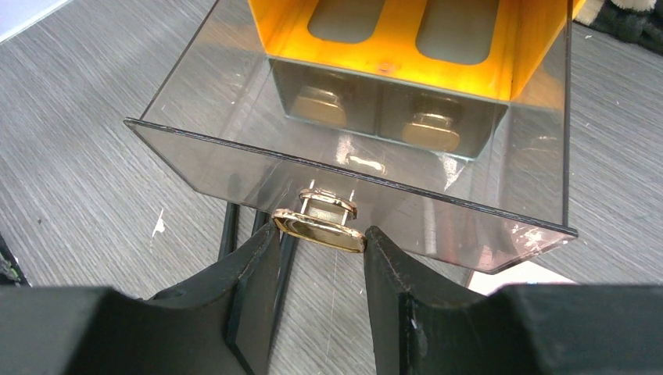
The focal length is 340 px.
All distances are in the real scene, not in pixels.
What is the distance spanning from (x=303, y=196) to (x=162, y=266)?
17.8 centimetres

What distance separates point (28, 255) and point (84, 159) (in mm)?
90

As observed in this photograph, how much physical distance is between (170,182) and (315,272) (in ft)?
0.480

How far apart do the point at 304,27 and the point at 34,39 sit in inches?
13.74

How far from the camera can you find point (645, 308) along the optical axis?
0.033 meters

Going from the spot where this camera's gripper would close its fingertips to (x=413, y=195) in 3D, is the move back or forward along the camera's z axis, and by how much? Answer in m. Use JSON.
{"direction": "back", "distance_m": 0.034}

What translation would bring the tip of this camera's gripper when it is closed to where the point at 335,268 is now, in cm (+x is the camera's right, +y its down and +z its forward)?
(0.9, 3.7, 9.4)

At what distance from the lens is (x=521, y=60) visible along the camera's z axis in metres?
0.199

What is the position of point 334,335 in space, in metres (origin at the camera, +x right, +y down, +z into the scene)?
(0.005, 0.096, 0.225)

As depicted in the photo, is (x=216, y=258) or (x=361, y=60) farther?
(x=216, y=258)

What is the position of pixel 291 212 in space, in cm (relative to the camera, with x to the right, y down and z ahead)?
(-1.4, 0.8, 13.0)

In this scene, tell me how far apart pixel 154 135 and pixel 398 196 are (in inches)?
3.73

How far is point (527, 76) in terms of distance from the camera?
0.610 ft

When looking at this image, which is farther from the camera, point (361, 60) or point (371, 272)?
point (361, 60)

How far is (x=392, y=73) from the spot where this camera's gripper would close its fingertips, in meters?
0.121

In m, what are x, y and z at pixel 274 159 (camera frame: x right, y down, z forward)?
(-0.019, -0.011, 0.122)

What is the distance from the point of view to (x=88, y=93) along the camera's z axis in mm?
335

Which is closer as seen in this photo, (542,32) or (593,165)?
(542,32)

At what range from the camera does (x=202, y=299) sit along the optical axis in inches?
2.73

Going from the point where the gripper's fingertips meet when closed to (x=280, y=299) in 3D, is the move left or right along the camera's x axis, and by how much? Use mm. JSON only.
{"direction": "left", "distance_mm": 30}

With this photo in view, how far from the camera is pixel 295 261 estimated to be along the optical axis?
24.8 centimetres

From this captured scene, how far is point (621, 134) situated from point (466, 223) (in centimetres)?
24.3

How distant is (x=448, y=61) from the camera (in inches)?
8.32

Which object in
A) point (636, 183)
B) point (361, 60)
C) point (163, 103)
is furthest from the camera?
point (636, 183)

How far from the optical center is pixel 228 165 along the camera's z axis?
13.5 centimetres

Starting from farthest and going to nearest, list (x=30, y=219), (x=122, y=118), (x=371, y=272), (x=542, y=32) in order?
(x=122, y=118)
(x=30, y=219)
(x=542, y=32)
(x=371, y=272)

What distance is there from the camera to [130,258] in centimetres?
25.9
